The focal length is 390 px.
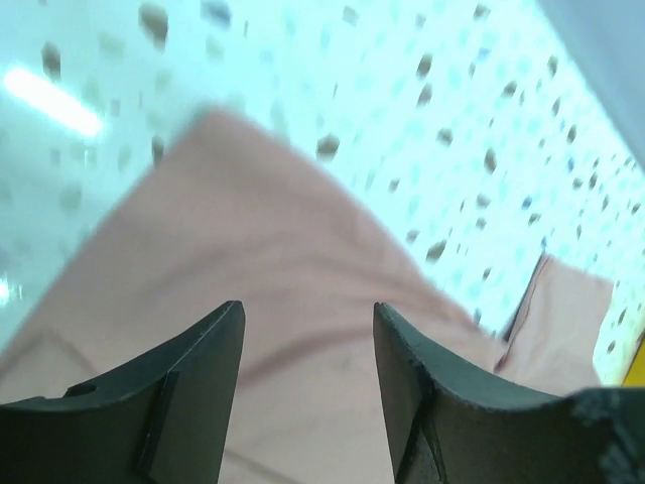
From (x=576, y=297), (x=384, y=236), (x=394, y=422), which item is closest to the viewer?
(x=394, y=422)

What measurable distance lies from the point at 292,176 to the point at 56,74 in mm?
145

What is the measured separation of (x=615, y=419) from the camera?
0.033 meters

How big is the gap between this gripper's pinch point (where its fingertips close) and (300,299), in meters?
0.147

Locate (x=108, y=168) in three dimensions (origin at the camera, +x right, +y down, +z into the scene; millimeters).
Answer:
(-127, -44, 224)

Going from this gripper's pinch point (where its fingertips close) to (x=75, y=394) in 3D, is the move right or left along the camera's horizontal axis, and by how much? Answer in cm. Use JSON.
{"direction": "left", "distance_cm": 3.6}

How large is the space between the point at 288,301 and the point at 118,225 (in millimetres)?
124

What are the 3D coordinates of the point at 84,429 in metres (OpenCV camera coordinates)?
(-0.031, 0.023, 0.049)

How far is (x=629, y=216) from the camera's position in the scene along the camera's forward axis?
50.1cm

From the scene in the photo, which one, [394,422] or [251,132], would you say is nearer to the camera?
[394,422]

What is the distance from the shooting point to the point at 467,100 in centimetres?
34.3

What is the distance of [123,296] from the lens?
0.236 meters

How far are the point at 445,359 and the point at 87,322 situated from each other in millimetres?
218

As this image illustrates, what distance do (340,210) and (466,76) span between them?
0.168 meters

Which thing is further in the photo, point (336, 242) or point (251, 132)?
point (336, 242)

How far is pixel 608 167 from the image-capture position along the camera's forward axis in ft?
1.518

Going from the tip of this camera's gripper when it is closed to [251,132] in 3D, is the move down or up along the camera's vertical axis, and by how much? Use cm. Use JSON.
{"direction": "up", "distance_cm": 9.9}

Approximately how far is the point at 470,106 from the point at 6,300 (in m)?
0.363

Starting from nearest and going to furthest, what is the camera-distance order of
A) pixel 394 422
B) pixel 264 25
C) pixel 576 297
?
pixel 394 422 → pixel 264 25 → pixel 576 297

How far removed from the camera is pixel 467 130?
13.71 inches

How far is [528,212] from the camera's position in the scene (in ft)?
1.330

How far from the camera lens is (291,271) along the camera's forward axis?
28.7 centimetres

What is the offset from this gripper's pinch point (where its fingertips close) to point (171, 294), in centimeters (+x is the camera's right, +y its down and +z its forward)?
(-9.2, 0.7, 10.1)

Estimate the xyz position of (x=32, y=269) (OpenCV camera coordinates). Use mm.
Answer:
(-163, 13, 214)

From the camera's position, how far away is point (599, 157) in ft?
1.481

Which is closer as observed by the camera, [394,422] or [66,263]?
[394,422]

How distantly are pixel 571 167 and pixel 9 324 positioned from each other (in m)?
0.509
